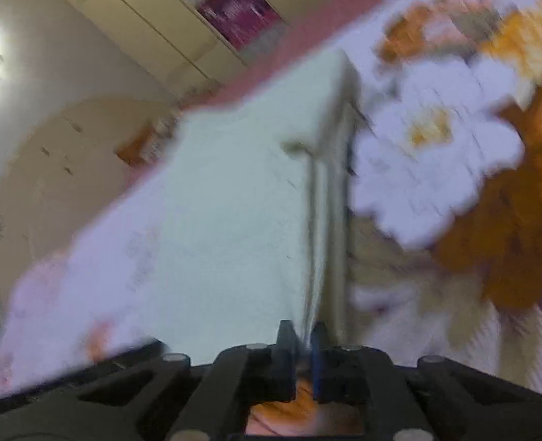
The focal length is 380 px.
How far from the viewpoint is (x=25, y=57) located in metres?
1.815

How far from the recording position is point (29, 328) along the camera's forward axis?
26.16 inches

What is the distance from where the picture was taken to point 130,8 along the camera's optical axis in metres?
2.344

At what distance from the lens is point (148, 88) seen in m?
2.636

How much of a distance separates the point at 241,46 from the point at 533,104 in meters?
2.729

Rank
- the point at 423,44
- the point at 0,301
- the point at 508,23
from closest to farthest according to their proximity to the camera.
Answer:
the point at 508,23
the point at 423,44
the point at 0,301

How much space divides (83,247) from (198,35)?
7.654 feet

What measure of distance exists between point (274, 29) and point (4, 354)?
8.273 ft

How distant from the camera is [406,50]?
0.290 metres

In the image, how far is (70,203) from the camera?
169.4 cm

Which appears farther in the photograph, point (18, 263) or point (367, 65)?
point (18, 263)

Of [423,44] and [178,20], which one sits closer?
[423,44]

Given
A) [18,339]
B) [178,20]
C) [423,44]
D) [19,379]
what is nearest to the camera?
[423,44]

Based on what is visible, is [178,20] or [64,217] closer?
[64,217]

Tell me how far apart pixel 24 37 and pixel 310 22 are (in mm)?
1819

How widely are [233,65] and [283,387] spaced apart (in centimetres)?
288.4

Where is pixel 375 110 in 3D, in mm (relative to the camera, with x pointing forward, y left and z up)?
(256, -74, 80)

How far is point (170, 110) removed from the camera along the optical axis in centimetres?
262.8

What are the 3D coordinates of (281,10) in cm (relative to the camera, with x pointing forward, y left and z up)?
(236.2, -4.4, 147.5)

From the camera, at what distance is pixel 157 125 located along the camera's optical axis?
7.052 ft

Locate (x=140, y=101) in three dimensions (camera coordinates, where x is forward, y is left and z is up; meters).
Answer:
(2.447, 0.922, 0.839)

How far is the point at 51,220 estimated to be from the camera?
1.567 meters

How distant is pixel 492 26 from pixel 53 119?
2.132 metres
